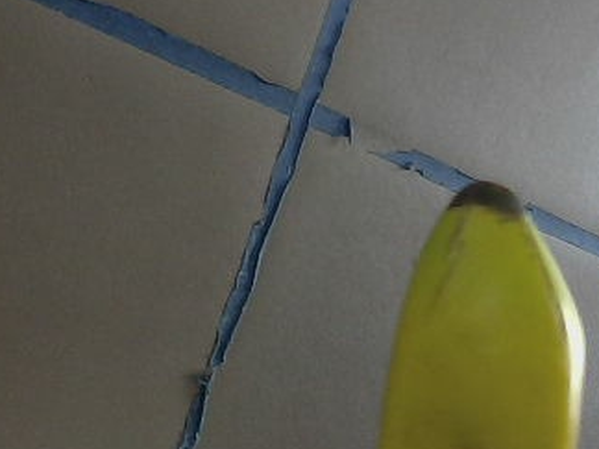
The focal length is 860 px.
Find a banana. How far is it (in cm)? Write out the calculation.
Pixel: (477, 446)
Opposite edges: (388, 376), (579, 400)
Size in pixels = sqrt((579 - 388)^2 + (400 - 376)^2) = 193 px
Actual size: about 2.8 cm
Distance from the camera = focal length * actual size / size in pixels = 860 * 2.8 / 193 = 12.5 cm
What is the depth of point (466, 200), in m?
0.130
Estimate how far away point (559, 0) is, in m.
0.432
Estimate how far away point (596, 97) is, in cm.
45.2
